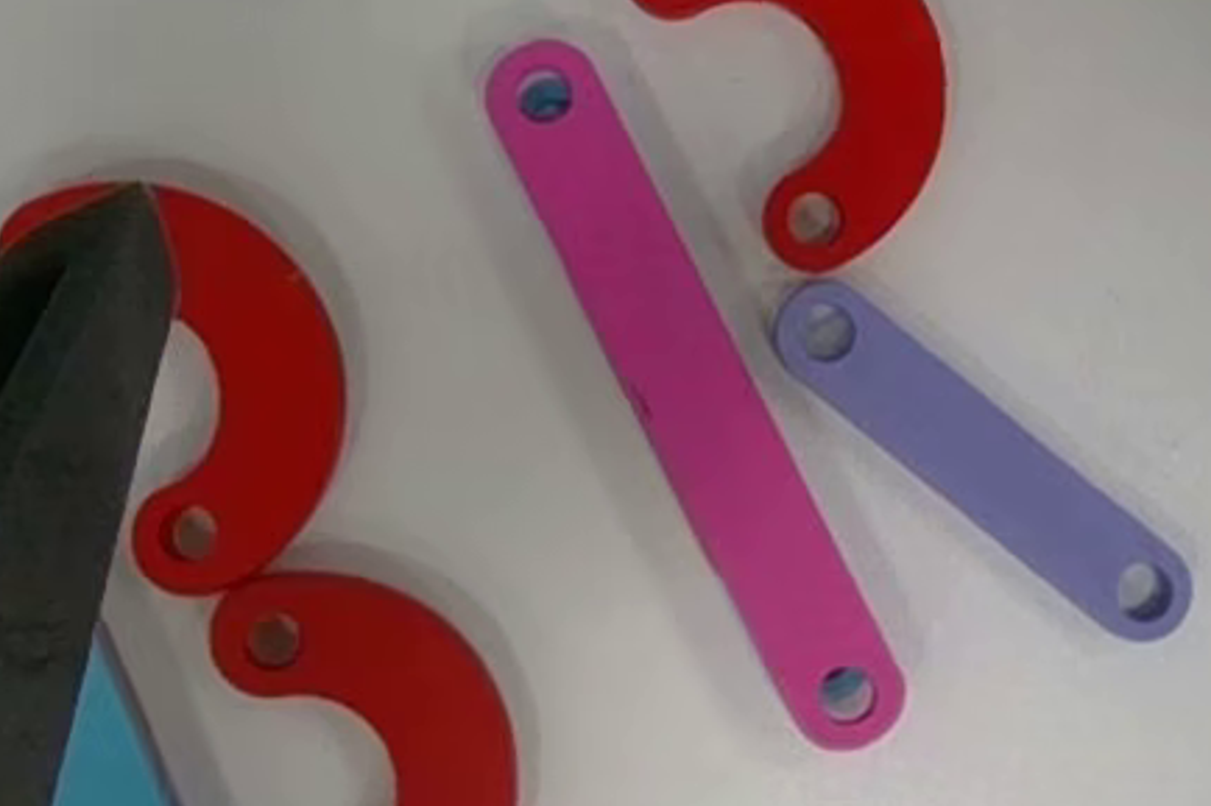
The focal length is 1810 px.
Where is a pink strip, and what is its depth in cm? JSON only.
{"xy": [570, 146], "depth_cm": 30.3}
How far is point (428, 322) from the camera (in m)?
0.31
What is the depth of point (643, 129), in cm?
31.6
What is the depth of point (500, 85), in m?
0.30
